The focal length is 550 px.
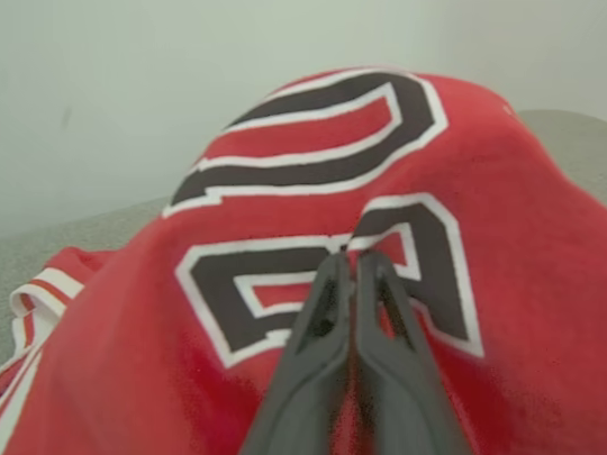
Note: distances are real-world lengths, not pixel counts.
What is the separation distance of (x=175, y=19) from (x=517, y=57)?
432 millimetres

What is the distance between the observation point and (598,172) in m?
0.45

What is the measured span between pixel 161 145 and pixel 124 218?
164 millimetres

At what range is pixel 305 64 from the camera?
0.52 m

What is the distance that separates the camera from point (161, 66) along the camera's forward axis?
17.71 inches

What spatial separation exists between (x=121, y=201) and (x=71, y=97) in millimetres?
98

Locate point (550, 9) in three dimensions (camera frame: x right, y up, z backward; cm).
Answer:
(30.3, 26.8, -65.3)

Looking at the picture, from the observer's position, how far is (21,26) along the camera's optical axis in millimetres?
386

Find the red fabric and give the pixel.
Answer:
(581, 309)

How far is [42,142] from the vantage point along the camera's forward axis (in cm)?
42.8

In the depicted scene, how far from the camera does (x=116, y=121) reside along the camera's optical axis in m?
0.45

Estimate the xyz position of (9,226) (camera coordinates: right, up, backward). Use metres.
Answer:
(-0.230, 0.000, -0.441)

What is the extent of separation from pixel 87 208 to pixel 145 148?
0.229ft

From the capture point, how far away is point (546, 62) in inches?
27.41

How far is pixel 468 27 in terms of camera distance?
600 mm
